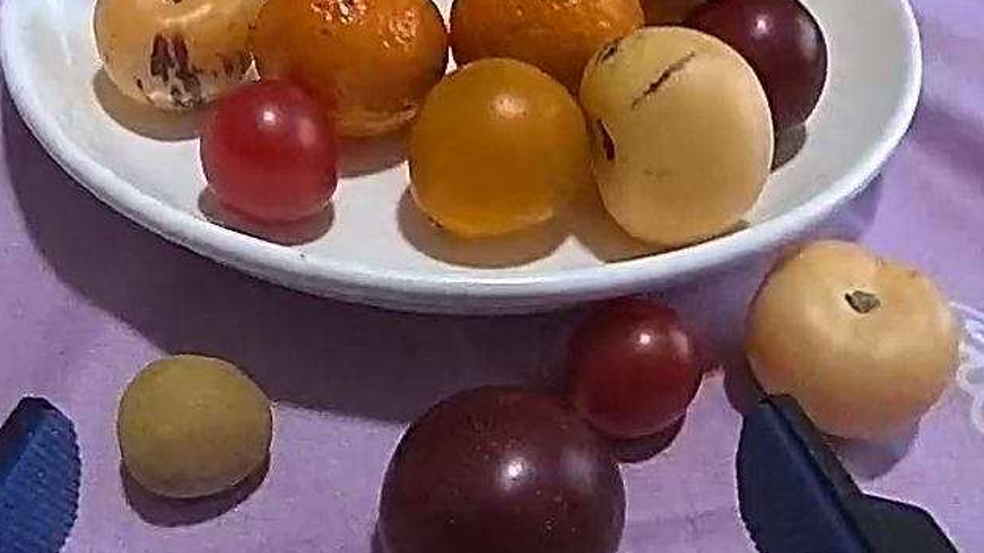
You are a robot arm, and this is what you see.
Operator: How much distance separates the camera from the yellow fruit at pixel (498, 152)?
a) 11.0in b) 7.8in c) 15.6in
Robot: b
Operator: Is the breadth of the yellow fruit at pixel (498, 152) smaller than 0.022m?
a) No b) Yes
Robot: a
